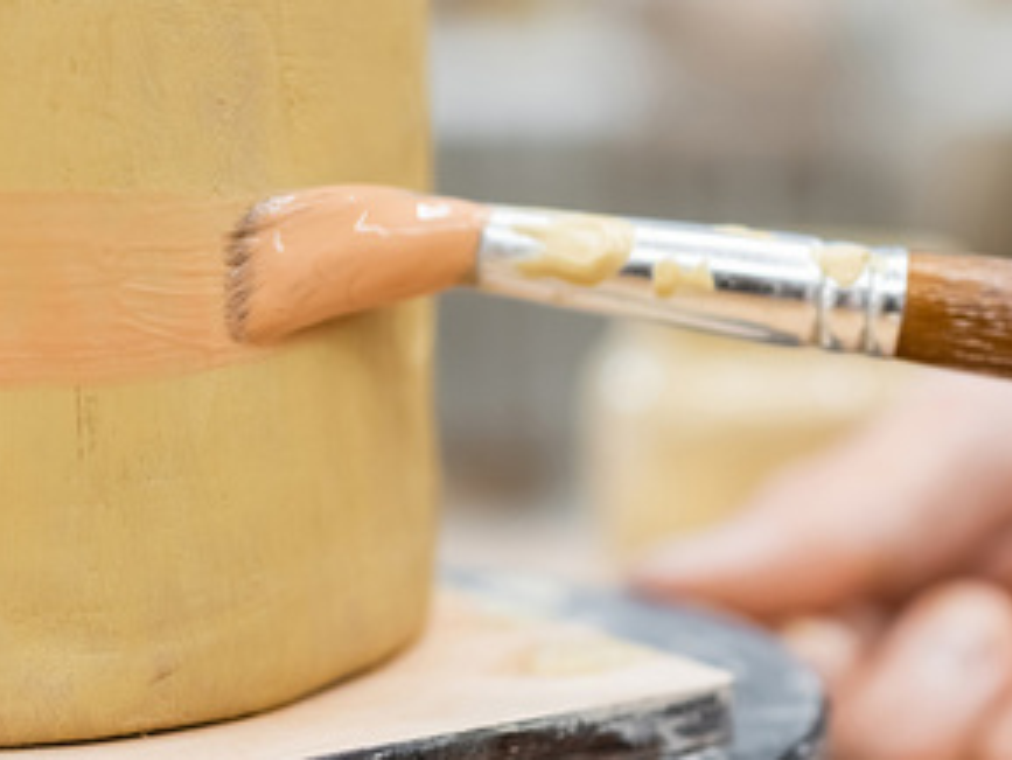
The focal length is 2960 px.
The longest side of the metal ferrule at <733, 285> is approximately 4.6 cm.
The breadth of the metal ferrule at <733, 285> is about 1.1 cm.
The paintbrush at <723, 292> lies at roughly 32.0 cm from the camera.
